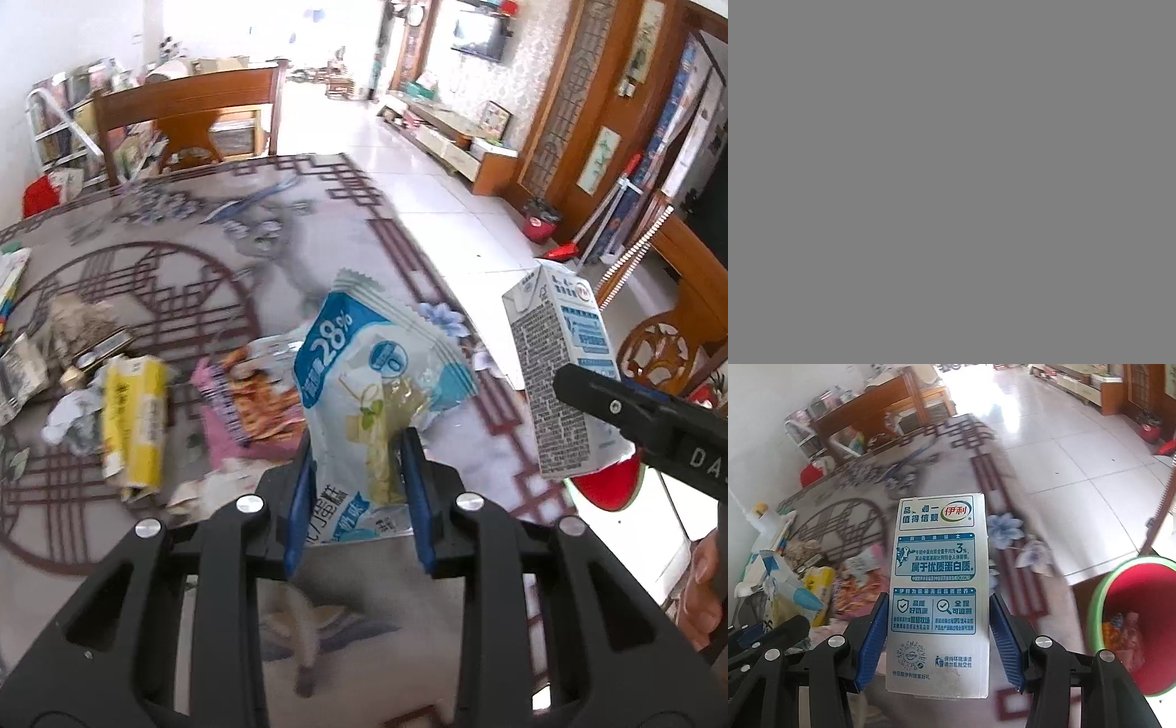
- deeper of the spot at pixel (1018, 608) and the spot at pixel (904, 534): spot at pixel (1018, 608)
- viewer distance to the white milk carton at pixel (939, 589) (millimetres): 109
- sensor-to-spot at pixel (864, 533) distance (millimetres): 432
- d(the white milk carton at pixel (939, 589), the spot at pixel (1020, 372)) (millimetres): 4527
